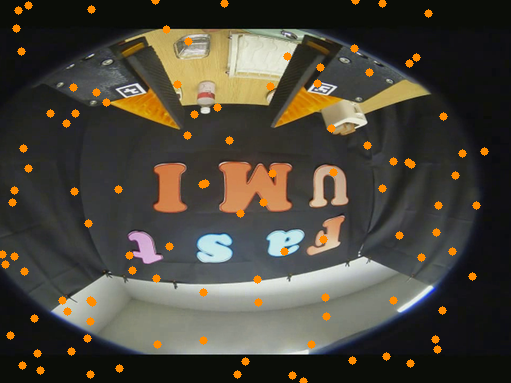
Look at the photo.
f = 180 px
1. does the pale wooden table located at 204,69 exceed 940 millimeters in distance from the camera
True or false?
False
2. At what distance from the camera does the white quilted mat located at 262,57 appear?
345 millimeters
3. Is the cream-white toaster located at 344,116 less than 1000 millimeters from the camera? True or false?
True
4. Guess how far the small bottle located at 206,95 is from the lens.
432 millimeters
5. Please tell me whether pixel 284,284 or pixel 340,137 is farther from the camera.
Pixel 284,284
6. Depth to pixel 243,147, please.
692 millimeters
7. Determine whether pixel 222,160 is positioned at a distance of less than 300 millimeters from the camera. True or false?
False
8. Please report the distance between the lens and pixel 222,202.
686 millimeters
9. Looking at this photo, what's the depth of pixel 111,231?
570 millimeters
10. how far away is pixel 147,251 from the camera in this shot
624 millimeters
